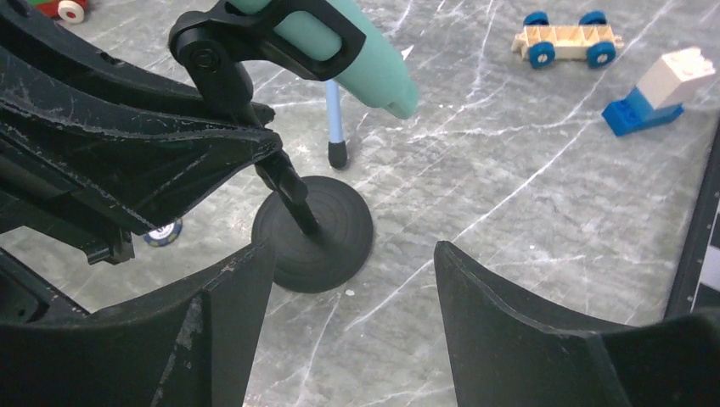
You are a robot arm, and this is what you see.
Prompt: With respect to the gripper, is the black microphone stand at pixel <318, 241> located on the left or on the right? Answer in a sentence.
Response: Compared with the jaws, the black microphone stand at pixel <318, 241> is off to the left.

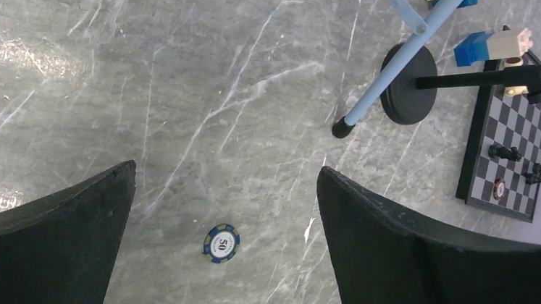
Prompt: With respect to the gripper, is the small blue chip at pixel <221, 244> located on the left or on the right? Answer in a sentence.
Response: Compared with the jaws, the small blue chip at pixel <221, 244> is off to the left.

